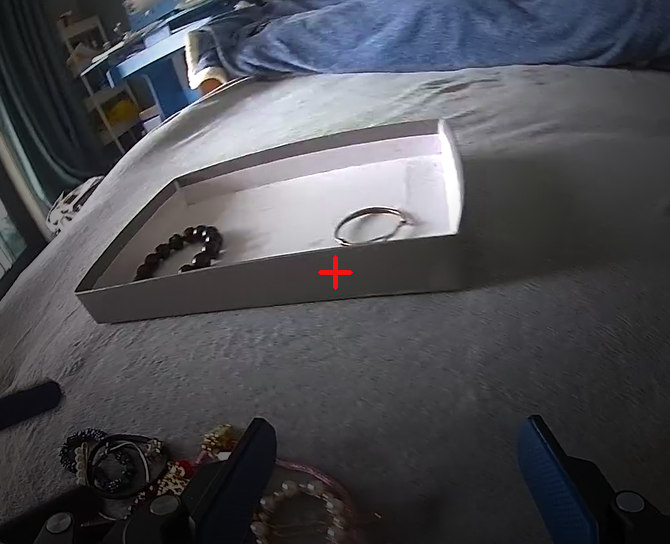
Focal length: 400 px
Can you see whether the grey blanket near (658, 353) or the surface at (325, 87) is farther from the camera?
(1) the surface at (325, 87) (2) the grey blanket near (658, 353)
1
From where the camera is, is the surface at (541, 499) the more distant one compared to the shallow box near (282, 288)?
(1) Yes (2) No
2
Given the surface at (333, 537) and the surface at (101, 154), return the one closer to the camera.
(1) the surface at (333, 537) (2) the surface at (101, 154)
1
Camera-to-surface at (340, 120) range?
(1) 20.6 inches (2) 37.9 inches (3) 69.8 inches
1
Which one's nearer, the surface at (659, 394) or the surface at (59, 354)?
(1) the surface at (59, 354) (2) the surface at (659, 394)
2
